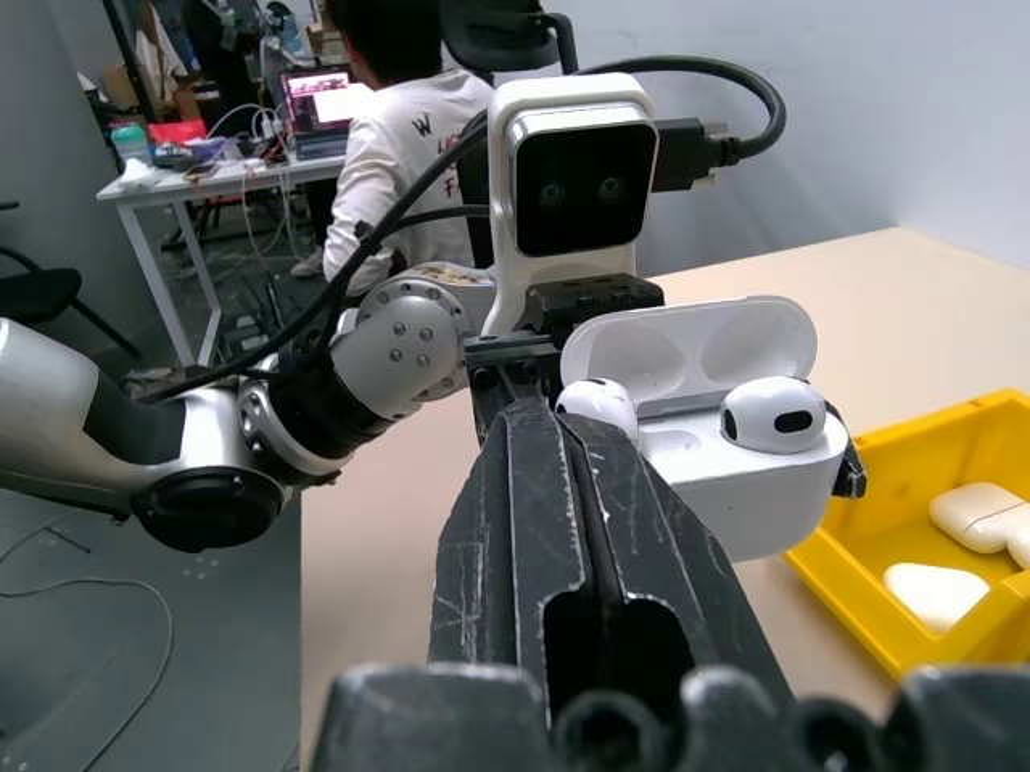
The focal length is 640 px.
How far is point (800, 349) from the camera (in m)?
0.12
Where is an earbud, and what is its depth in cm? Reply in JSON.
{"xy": [774, 414], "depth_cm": 11.1}
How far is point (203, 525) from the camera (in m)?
0.28
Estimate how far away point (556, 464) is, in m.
0.07
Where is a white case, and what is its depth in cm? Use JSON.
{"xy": [678, 357], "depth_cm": 12.4}
